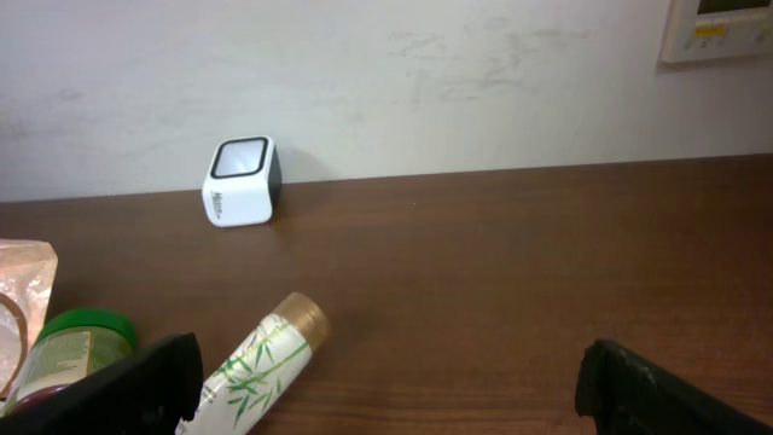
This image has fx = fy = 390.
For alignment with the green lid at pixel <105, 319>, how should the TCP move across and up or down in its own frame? Left 21.6cm / down 12.6cm.
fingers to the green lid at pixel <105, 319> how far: 30.0cm.
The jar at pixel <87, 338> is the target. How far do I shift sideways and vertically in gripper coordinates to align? Left 21.1cm / down 12.3cm.
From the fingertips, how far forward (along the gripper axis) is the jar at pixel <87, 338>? 14.2cm.
